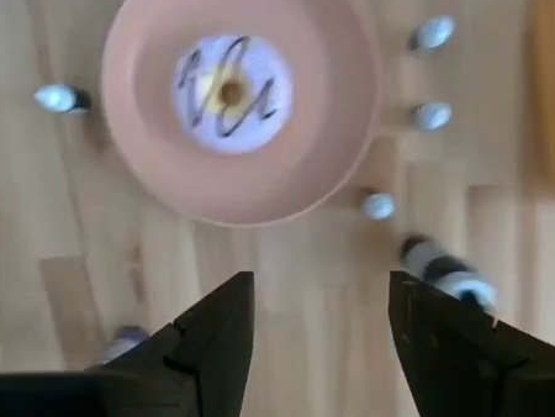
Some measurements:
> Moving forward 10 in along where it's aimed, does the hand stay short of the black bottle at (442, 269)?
No
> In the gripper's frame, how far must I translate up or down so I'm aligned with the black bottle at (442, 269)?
Go 2.6 in down.
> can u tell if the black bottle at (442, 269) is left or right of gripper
Easy: right.
